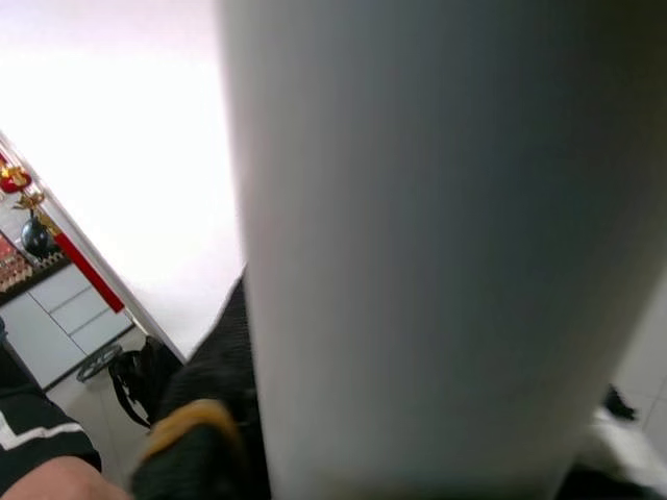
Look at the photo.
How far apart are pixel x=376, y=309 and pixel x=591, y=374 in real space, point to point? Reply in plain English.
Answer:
The distance separating pixel x=376, y=309 and pixel x=591, y=374 is roughly 35 millimetres.
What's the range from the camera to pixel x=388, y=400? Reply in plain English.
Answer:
Pixel x=388, y=400 is at a depth of 56 millimetres.
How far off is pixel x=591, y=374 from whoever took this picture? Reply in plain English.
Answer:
Pixel x=591, y=374 lies at roughly 60 millimetres from the camera.
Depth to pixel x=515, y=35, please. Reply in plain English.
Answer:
From the lens, pixel x=515, y=35 is about 38 millimetres away.
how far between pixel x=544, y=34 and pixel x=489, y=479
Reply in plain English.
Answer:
A straight line from pixel x=544, y=34 to pixel x=489, y=479 would be 61 millimetres long.
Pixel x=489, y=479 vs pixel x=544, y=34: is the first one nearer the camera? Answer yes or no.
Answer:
No.
